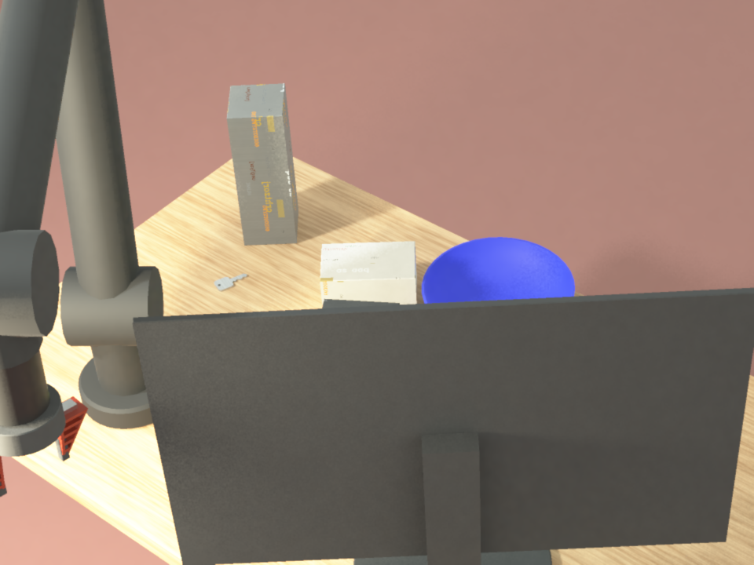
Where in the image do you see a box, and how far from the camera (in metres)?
(369, 271), 2.097 metres

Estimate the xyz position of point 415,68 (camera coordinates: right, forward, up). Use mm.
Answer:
(86, 3672, 481)

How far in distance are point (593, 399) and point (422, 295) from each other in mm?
546

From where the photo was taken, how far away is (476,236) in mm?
3227

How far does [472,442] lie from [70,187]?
1.869 feet

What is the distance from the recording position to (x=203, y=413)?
156.7 cm

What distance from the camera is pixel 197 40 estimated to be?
3.803 meters

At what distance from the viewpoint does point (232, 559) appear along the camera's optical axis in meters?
1.716

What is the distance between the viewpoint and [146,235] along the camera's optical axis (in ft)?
7.473

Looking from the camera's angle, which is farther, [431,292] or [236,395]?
[431,292]

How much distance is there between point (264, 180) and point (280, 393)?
671 mm

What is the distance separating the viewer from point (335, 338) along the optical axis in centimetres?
150.4

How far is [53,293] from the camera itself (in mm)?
1485

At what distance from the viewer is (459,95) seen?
11.766ft

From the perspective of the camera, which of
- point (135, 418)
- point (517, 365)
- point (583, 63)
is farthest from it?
point (583, 63)

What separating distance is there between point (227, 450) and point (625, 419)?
1.278ft

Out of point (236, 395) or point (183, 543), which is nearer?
point (236, 395)

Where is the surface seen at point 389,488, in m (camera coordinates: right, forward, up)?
(0.012, 1.644, -0.207)
